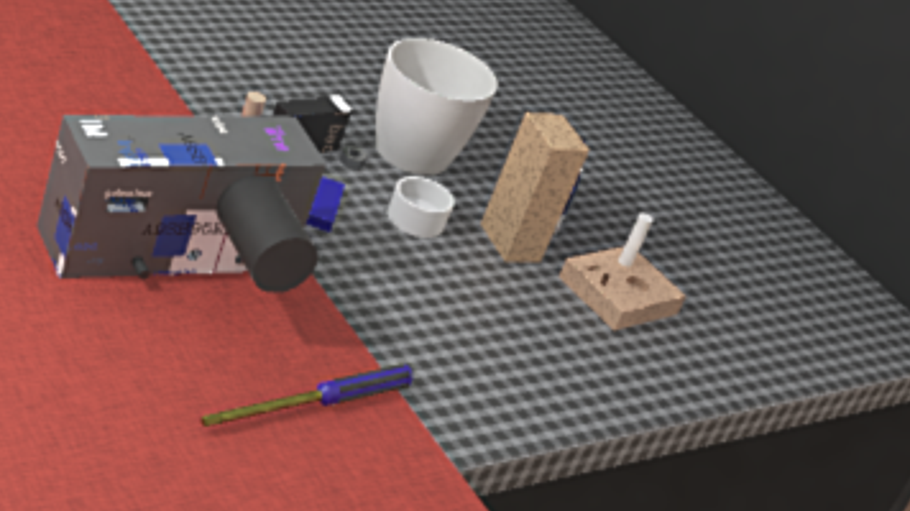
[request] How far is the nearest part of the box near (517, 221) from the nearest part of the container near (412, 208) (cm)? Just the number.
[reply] 3
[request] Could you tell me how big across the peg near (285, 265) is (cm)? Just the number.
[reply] 4
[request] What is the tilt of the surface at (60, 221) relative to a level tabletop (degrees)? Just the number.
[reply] 89
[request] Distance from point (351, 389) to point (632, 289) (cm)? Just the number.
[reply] 25
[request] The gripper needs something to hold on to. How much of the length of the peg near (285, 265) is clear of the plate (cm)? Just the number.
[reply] 6
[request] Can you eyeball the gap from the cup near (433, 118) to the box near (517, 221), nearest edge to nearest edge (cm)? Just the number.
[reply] 5
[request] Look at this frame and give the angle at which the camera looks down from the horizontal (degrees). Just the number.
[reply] 33
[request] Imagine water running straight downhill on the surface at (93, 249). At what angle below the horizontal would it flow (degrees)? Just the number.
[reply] 90
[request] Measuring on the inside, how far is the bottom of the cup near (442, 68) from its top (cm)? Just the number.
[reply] 7
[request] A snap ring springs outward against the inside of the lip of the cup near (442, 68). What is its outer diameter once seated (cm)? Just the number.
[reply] 8
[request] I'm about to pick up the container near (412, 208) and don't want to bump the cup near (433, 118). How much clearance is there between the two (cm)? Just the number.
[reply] 3
